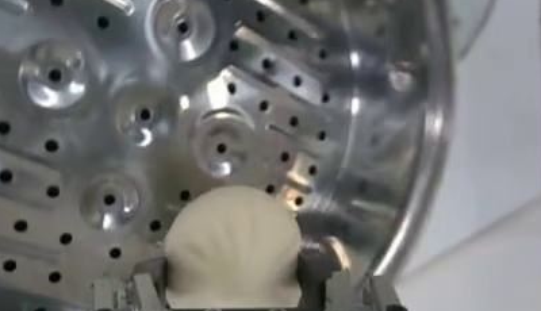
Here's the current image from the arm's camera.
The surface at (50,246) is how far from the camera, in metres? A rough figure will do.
approximately 0.23m
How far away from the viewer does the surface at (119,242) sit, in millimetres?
approximately 248mm
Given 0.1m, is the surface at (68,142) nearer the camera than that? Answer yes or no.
no
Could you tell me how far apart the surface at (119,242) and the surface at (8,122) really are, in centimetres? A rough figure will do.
approximately 9cm
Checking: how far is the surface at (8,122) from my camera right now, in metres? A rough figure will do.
approximately 0.21m
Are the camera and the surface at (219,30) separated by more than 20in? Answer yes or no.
no
